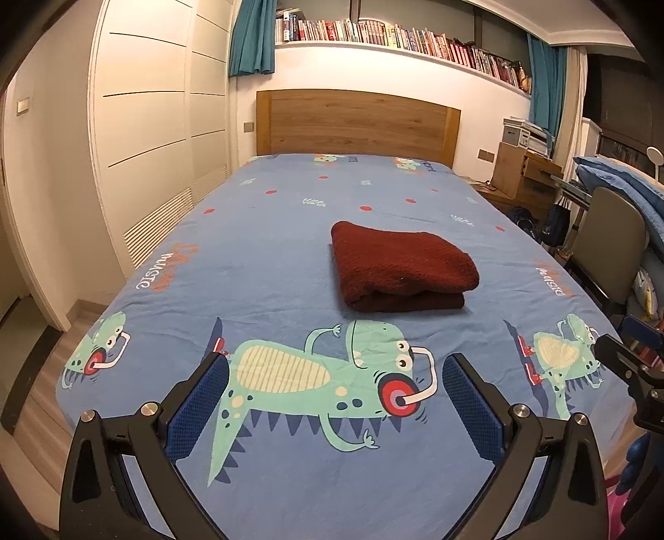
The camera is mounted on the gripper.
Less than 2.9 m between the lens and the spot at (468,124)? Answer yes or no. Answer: yes
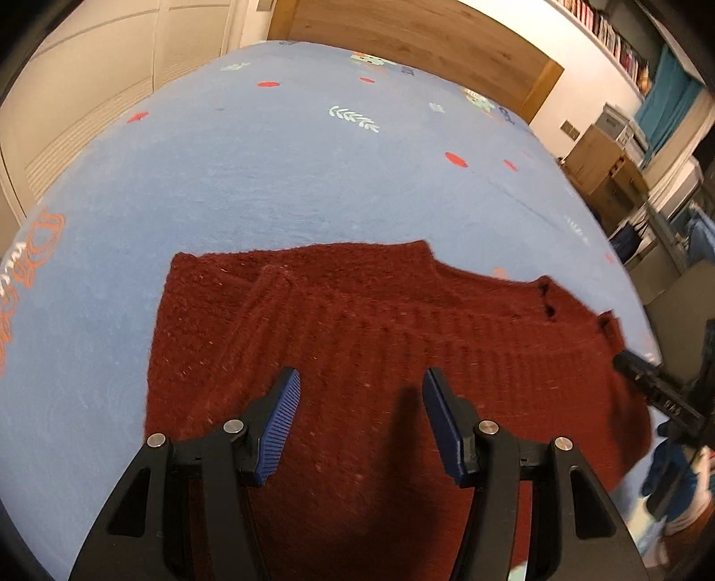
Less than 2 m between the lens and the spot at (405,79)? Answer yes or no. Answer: yes
